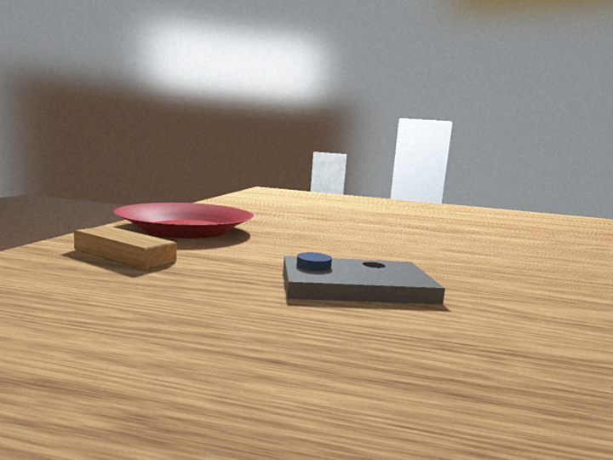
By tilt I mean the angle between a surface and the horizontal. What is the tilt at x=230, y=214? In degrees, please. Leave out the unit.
30
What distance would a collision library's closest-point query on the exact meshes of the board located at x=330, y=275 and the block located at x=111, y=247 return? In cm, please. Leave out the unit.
9.2
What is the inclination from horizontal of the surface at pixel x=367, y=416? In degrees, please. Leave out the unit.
0
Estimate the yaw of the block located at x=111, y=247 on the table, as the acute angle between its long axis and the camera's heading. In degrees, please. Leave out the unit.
61
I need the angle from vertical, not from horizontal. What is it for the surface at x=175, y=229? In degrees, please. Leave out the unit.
58
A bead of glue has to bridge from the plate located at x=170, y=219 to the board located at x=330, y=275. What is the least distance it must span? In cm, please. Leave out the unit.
10.6
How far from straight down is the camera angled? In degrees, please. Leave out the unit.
79
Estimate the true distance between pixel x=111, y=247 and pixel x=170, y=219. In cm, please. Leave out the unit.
18.5
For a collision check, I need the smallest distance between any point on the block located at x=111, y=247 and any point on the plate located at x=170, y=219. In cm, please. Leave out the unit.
2.8
